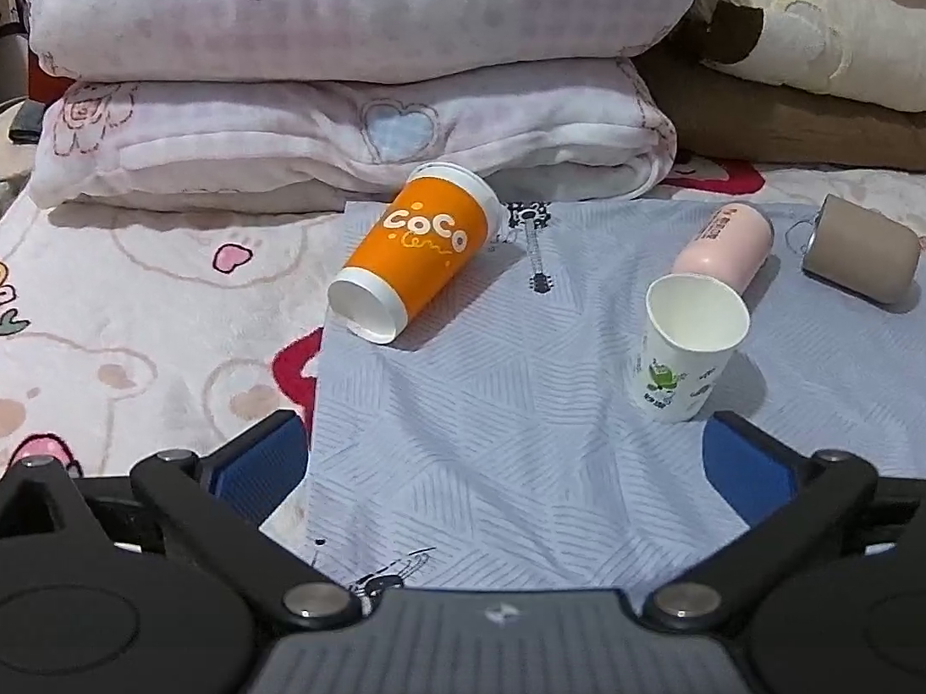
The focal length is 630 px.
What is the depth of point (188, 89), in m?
0.479
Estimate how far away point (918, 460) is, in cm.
35.8
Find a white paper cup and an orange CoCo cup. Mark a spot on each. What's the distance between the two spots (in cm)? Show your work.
White paper cup: pixel (694, 314), depth ≈ 39.2 cm
Orange CoCo cup: pixel (445, 214), depth ≈ 45.1 cm
Gap in the image plane ≈ 17.7 cm
Depth gap = 45.1 − 39.2 = 5.9 cm
Straight-line distance = √(gap in the image plane² + depth gap²) = √(17.7² + 5.9²) = 18.7 cm
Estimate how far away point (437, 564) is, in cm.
30.6
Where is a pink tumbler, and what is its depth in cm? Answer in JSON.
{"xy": [732, 245], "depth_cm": 46.6}
